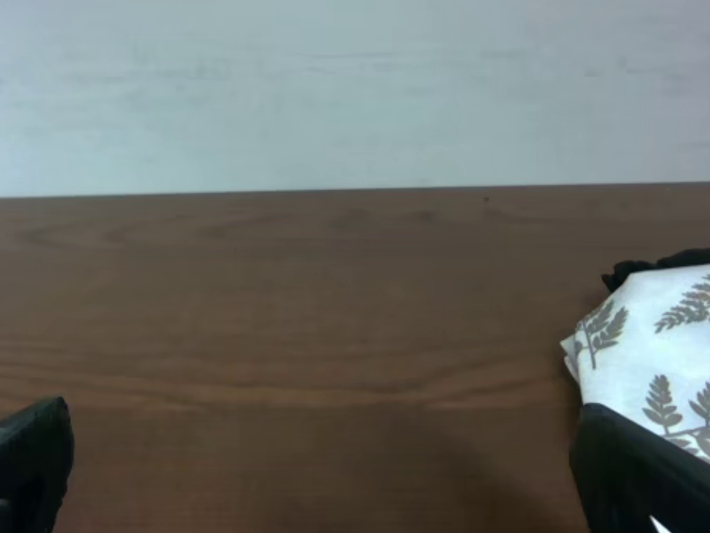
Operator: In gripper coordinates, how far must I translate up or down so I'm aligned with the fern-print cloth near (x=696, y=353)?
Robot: 7.7 cm down.
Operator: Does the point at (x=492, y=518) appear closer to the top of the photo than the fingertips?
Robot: No.
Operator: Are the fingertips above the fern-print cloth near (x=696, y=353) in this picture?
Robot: No.
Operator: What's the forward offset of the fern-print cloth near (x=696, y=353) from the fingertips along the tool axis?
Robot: 13.8 cm.
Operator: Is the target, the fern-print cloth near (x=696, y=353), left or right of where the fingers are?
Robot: Right.
